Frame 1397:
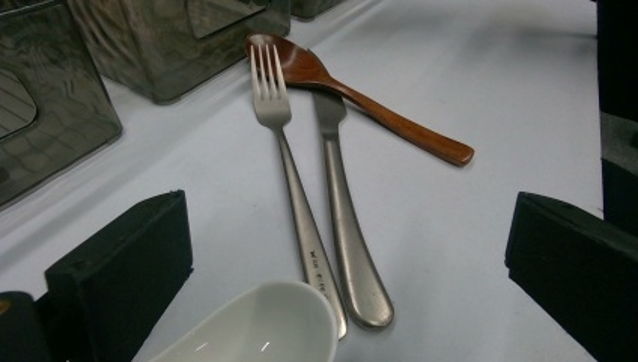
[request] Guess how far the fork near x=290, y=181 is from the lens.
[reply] Approximately 177 millimeters
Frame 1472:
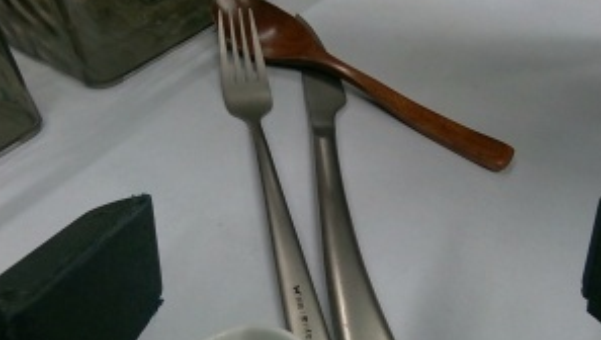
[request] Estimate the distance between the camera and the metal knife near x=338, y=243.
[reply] Approximately 163 millimeters
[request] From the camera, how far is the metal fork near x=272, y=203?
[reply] Approximately 175 millimeters
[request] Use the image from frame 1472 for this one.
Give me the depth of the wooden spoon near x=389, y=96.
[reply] Approximately 222 millimeters
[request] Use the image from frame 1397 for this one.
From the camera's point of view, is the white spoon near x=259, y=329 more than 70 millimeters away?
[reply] Yes
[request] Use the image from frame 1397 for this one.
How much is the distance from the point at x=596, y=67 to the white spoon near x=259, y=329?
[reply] Approximately 378 millimeters
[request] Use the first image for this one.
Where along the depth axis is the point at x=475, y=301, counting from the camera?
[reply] Approximately 145 millimeters
